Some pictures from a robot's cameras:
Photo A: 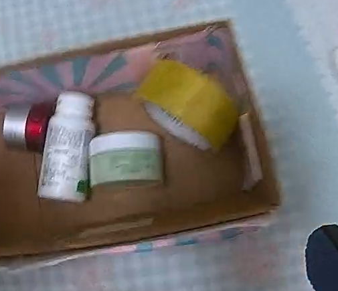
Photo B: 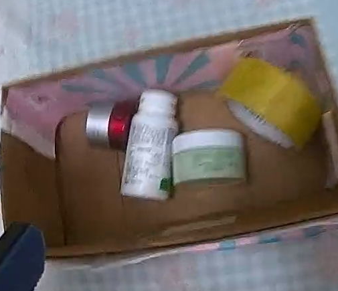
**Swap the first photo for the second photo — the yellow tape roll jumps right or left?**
Right.

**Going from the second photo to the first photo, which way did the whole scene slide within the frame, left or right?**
Left.

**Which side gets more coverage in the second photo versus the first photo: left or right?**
Left.

